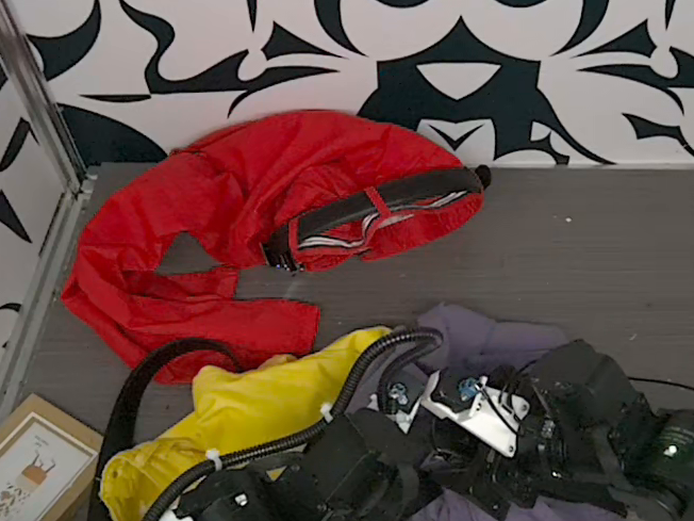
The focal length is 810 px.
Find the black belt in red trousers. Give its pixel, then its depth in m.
(281, 250), 1.037 m
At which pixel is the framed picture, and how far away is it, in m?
(2, 500), 0.895 m
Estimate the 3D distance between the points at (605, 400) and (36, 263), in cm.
91.7
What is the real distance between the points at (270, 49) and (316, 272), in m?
0.312
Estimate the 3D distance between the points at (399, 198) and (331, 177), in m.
0.104
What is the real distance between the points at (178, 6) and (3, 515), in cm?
64.4
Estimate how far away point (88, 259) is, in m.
0.968
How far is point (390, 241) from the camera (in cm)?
111.8
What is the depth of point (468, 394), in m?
0.666
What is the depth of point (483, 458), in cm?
69.9
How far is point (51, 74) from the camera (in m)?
1.134
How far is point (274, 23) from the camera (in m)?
1.079
